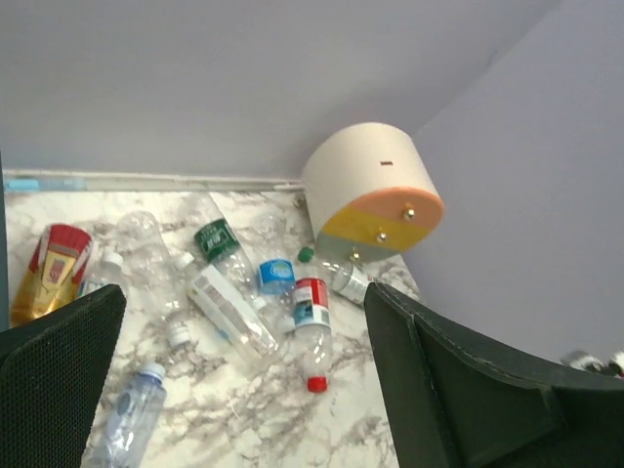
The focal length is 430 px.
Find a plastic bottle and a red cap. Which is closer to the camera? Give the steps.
Plastic bottle: at (120, 448), depth ≈ 51.7 cm
Red cap: at (315, 384), depth ≈ 67.1 cm
Comparison: 51.7 < 67.1
Answer: plastic bottle
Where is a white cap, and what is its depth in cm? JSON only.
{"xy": [151, 369], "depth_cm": 55.2}
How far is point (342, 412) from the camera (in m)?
0.72
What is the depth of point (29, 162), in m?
0.65
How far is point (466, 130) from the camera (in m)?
0.94
